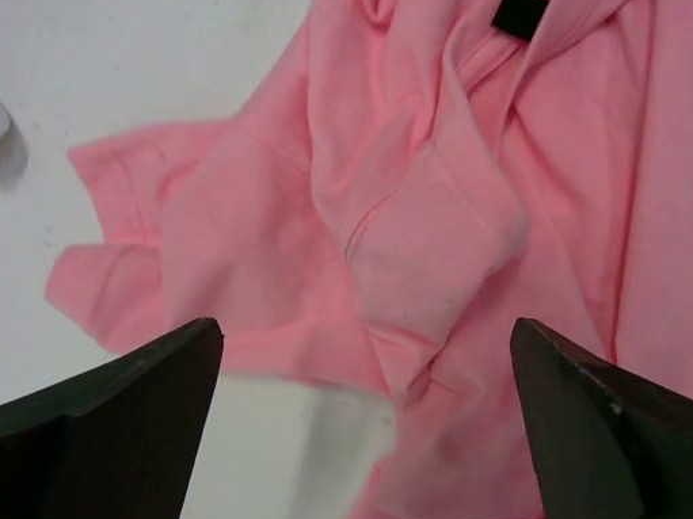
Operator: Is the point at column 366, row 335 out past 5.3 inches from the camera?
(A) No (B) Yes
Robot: (B)
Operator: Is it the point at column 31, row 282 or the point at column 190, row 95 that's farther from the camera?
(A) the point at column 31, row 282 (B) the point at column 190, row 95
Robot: (A)
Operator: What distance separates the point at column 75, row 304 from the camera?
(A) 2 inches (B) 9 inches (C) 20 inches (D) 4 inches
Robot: (B)
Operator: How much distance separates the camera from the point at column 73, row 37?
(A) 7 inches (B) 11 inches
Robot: (B)
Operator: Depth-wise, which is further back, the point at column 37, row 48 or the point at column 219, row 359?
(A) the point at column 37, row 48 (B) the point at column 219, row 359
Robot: (A)
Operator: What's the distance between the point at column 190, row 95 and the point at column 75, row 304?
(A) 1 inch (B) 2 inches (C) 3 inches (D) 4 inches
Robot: (D)
